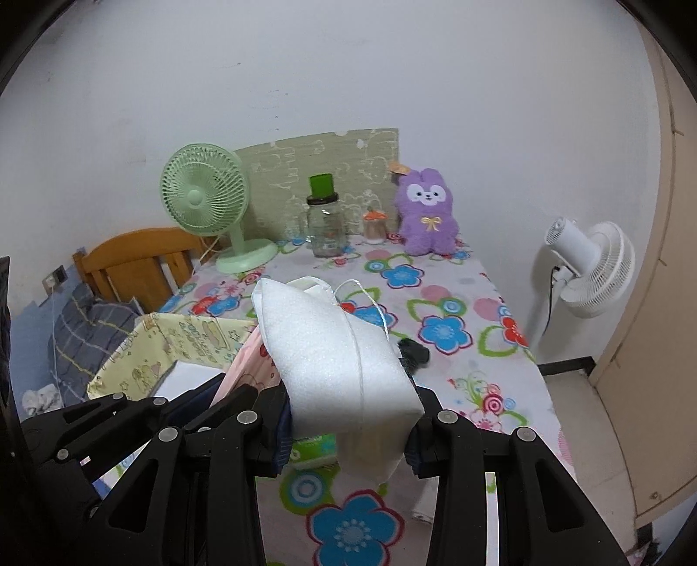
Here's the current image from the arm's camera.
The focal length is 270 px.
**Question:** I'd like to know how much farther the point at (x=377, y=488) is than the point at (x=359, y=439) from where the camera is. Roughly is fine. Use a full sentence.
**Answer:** The front-to-back separation from the point at (x=359, y=439) back to the point at (x=377, y=488) is 127 mm.

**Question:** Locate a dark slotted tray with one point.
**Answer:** I'd need a view that shows the dark slotted tray, and this one doesn't.

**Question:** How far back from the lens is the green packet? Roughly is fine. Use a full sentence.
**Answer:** The distance between the lens and the green packet is 228 mm.

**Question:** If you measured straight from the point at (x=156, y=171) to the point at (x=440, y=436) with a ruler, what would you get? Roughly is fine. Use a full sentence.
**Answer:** Taking depth into account, the point at (x=156, y=171) and the point at (x=440, y=436) are 981 mm apart.

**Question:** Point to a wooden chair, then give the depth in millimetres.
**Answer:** (x=135, y=261), 806 mm

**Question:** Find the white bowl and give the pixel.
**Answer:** I can't see the white bowl here.

